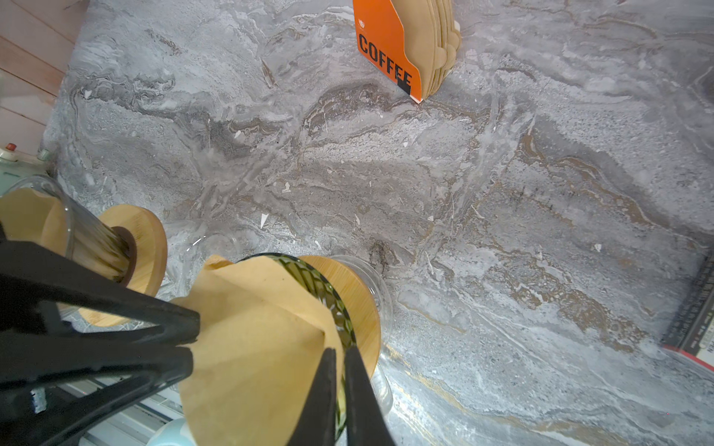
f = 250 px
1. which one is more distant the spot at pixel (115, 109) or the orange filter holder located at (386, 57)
spot at pixel (115, 109)
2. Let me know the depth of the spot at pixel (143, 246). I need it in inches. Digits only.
8
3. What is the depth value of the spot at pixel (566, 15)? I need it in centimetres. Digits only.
27
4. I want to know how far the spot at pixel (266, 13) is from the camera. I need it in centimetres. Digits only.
39
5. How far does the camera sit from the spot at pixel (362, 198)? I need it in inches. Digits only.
12
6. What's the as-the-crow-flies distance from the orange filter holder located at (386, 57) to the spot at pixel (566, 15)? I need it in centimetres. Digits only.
19
